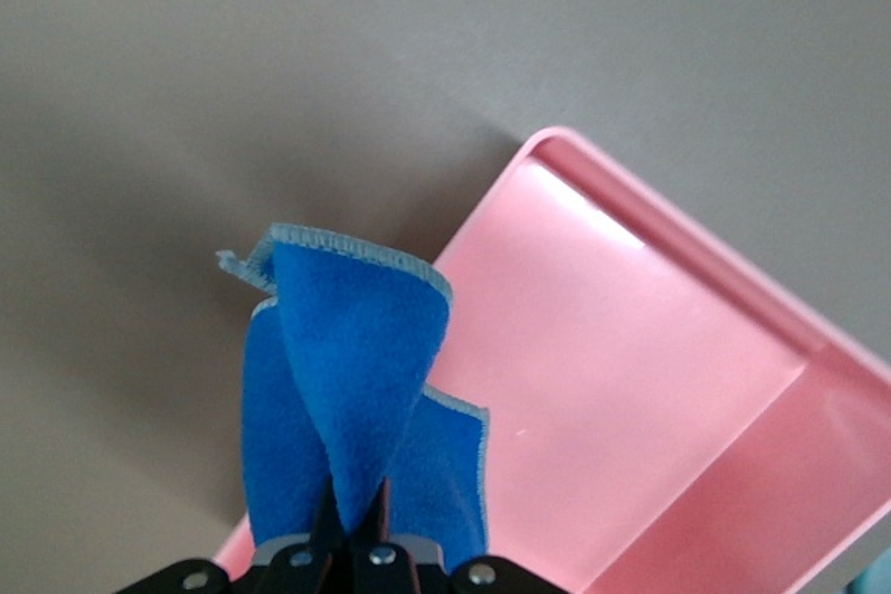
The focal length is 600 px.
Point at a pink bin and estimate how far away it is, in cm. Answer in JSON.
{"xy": [689, 447], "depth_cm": 39.6}
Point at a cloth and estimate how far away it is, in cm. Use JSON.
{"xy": [348, 331], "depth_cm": 15.2}
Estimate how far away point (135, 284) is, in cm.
40.2
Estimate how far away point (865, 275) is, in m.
0.359
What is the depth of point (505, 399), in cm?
39.6
